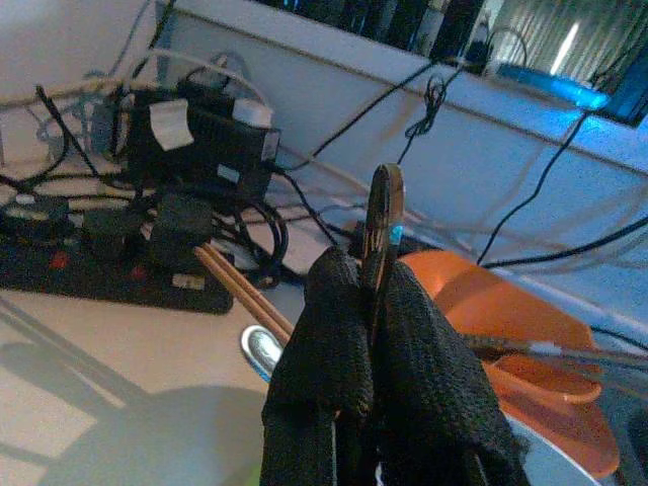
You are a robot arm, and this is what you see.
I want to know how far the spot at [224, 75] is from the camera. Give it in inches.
About 21.1 inches.
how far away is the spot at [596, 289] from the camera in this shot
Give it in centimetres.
About 48.2 centimetres.
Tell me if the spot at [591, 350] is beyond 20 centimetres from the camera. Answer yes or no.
Yes.
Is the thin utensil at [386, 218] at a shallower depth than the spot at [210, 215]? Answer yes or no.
Yes.
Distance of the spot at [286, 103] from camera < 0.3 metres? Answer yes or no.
No.
